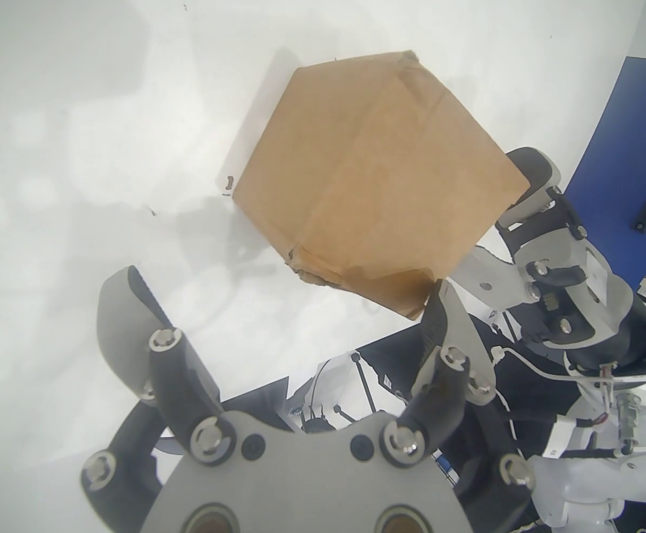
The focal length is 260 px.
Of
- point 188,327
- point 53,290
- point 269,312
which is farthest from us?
point 269,312

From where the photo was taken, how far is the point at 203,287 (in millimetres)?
171

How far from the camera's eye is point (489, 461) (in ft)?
0.22

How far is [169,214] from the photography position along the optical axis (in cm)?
13.7

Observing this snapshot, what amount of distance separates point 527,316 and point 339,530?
0.14m

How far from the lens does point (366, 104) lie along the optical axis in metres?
0.09

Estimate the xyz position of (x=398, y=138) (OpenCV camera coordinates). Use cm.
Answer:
(2.6, -4.5, 9.1)

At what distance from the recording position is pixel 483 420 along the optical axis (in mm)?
76

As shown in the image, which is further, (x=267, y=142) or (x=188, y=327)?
(x=188, y=327)

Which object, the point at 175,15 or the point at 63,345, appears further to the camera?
the point at 63,345

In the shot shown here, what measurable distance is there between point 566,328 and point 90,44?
0.850 ft

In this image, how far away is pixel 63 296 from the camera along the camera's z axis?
127mm

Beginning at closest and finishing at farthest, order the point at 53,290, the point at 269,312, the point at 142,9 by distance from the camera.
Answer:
the point at 142,9 → the point at 53,290 → the point at 269,312

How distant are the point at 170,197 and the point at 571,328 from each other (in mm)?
232

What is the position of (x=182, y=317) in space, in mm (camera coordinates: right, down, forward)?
(-99, 36, 173)

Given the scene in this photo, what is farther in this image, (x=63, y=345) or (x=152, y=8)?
(x=63, y=345)

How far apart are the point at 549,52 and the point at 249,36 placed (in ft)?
0.94

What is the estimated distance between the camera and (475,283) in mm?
139

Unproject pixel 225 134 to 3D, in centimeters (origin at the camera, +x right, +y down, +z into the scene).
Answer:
(-5.1, -7.0, 13.2)

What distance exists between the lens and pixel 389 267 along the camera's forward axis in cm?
11.4

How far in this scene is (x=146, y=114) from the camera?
11.1 cm

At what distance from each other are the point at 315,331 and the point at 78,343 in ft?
0.61

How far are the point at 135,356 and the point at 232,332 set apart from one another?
0.447 ft
